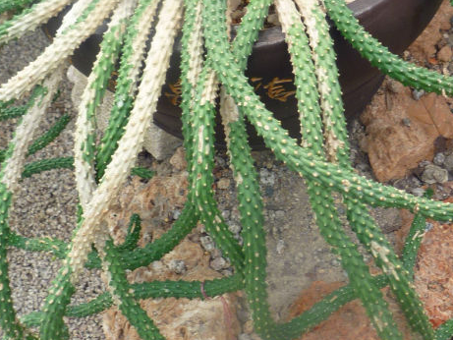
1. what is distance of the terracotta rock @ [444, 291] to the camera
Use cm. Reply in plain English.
The camera is 72.0 cm from the terracotta rock @ [444, 291].
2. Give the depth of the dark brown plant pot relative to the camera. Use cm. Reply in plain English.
62.7 cm.
